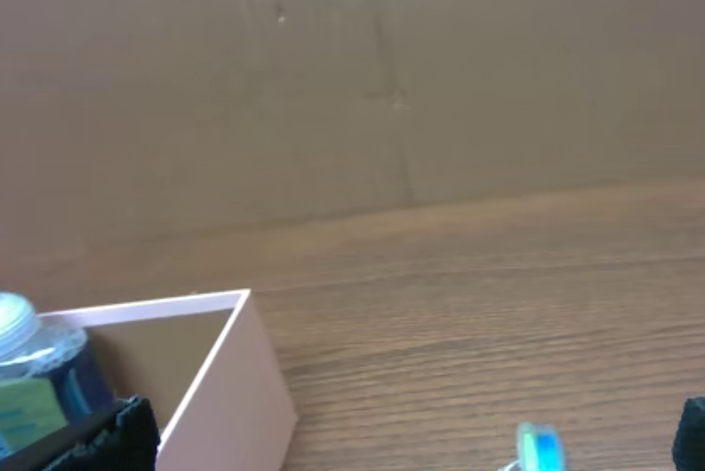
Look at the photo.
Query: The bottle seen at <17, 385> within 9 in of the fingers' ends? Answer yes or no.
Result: No.
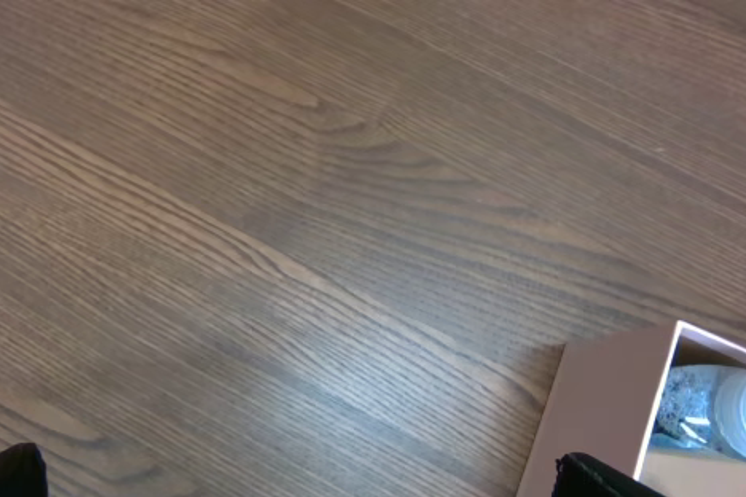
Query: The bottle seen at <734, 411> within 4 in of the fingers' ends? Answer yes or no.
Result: No.
